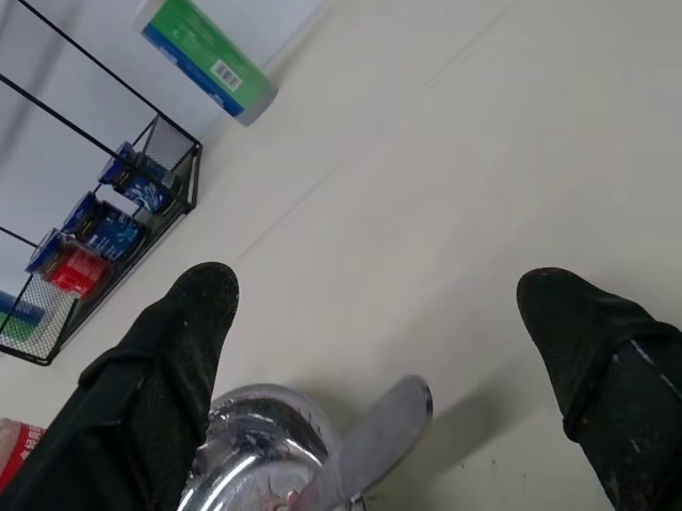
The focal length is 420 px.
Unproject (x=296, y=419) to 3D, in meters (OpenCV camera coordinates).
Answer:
(-0.013, 0.056, 0.144)

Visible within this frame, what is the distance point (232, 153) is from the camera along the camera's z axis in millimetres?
454

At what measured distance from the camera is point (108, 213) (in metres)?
0.48

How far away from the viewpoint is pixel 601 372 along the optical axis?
2.73 inches

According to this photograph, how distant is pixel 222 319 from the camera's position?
9.4cm

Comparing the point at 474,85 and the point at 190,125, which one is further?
the point at 190,125

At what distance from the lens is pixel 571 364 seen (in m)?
0.08

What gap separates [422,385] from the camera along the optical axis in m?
0.12

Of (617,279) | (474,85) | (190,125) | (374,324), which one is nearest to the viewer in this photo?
(617,279)

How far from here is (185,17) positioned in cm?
39.5

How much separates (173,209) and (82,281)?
143 millimetres

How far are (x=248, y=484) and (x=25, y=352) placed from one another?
1.558ft

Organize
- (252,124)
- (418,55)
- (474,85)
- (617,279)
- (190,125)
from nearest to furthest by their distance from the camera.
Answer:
1. (617,279)
2. (474,85)
3. (418,55)
4. (252,124)
5. (190,125)

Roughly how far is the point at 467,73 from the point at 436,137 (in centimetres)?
4.6

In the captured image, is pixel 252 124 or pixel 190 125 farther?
pixel 190 125

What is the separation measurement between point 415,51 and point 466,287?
0.673 ft

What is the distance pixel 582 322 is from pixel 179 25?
0.44 meters

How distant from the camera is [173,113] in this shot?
574 millimetres

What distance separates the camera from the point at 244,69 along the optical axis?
0.43 m

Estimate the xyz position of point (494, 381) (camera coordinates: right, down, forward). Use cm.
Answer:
(4.6, 3.6, 12.1)

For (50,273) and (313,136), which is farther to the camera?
(50,273)

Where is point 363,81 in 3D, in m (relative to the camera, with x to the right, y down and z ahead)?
(0.021, -0.133, 0.318)

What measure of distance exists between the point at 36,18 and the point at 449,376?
1.987ft
